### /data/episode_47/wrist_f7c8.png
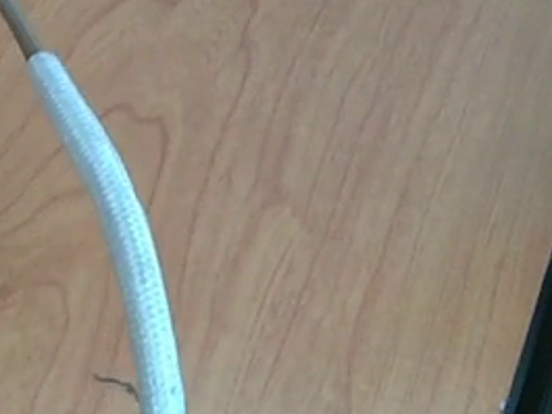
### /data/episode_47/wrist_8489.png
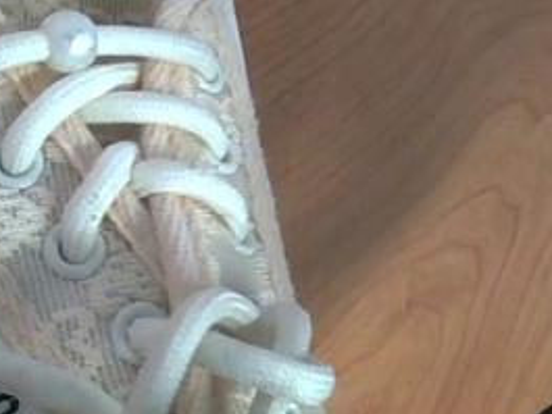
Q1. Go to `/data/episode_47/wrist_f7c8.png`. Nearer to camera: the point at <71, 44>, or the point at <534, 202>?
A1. the point at <71, 44>

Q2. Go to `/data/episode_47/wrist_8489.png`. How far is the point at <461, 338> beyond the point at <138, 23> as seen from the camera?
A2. Looks like 0.11 m.

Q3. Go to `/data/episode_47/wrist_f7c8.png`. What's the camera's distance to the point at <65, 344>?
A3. Roughly 0.20 m from the viewpoint.

